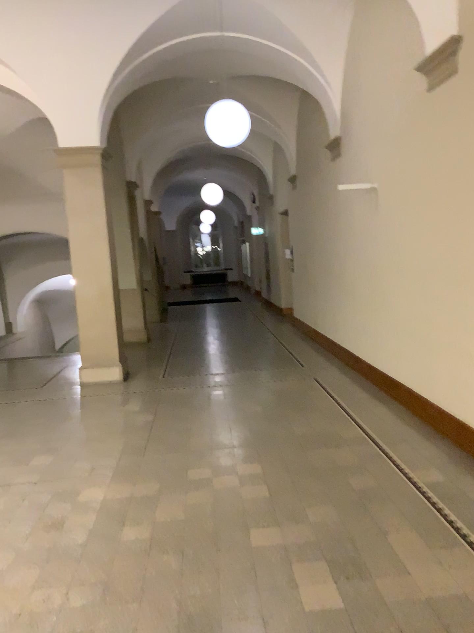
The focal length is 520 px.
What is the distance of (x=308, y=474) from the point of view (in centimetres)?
396

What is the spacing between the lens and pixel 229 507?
3.55 meters

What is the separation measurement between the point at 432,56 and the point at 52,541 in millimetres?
4420

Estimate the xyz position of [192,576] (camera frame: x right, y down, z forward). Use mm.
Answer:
(-233, 1432, 2816)

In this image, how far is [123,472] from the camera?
165 inches

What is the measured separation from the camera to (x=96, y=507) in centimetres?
365

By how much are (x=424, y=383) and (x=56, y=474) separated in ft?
11.0

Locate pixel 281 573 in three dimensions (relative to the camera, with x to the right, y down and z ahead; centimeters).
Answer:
(24, 141, 280)

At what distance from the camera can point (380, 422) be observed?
4910 millimetres

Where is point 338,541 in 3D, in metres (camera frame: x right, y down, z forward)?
(0.60, 1.35, 3.06)

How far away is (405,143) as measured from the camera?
4.84 meters

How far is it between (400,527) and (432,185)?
9.26 feet

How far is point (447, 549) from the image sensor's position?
294cm

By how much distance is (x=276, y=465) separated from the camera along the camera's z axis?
418cm

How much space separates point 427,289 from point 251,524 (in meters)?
2.64

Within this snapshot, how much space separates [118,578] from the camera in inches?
111
